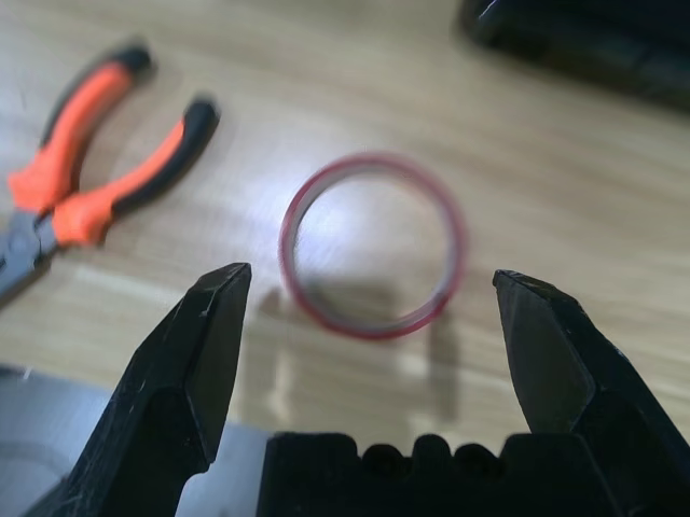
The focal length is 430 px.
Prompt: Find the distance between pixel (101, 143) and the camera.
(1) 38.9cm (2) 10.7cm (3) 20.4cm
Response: 3

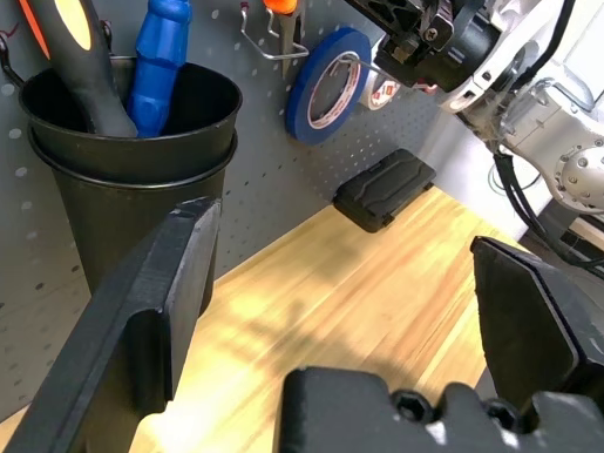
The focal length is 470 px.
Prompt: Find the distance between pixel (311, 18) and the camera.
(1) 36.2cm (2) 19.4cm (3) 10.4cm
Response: 1

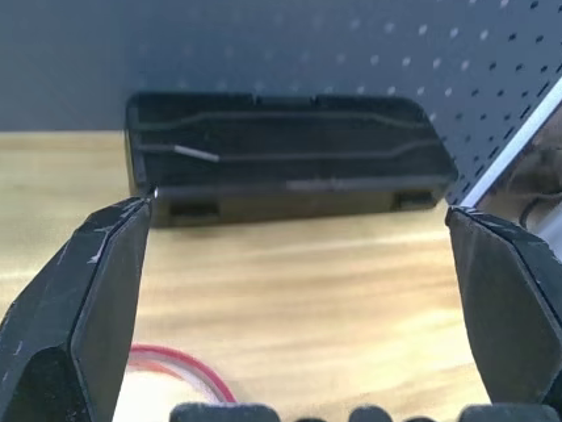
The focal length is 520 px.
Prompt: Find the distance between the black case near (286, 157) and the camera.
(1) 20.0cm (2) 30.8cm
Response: 2

